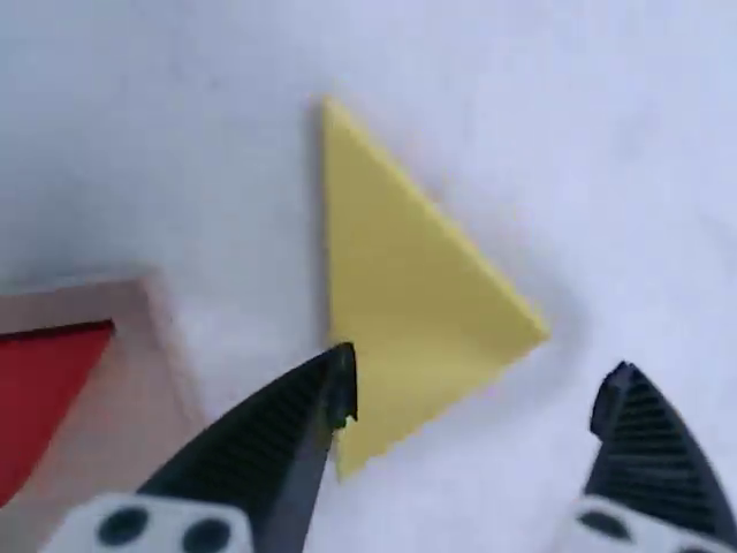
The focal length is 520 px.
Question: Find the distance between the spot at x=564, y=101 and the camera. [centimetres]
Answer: about 12 cm

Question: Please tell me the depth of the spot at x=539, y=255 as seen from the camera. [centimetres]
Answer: about 13 cm

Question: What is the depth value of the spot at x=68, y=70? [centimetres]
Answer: about 11 cm

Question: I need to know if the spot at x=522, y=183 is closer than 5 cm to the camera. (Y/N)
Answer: N

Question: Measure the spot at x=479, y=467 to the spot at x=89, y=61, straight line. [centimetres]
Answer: about 14 cm

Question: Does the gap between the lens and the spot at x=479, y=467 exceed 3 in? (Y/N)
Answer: Y

